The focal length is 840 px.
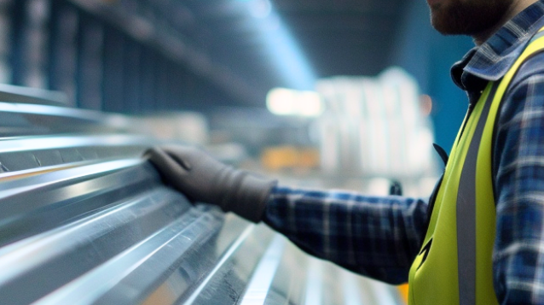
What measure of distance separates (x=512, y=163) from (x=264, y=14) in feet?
61.6

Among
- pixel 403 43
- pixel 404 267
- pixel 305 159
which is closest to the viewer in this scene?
pixel 404 267

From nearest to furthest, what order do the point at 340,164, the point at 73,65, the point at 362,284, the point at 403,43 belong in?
the point at 362,284 < the point at 340,164 < the point at 73,65 < the point at 403,43

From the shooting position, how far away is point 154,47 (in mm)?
15624

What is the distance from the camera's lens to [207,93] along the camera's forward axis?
76.4 feet

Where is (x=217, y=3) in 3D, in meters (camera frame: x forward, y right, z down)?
(18.49, -1.18, -3.24)

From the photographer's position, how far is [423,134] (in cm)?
678

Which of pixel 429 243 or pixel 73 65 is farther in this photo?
pixel 73 65

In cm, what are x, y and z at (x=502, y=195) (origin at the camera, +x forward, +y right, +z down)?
(114, 32, 6)

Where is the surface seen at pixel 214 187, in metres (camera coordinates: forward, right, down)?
(2.01, -0.13, 0.08)

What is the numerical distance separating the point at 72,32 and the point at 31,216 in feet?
41.8

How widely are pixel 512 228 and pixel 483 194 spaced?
16 cm

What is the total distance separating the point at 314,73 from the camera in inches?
1229

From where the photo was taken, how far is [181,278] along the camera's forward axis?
142cm

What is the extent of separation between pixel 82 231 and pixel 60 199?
93 millimetres

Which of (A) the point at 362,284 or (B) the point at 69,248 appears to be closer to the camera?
(B) the point at 69,248

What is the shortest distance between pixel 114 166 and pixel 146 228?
0.89 ft

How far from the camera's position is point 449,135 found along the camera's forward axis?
31.8 ft

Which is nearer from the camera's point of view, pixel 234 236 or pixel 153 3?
pixel 234 236

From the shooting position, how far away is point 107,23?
495 inches

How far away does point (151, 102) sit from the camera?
1617cm

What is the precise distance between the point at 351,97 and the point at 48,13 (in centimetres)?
541

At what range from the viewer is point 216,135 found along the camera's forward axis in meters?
10.9
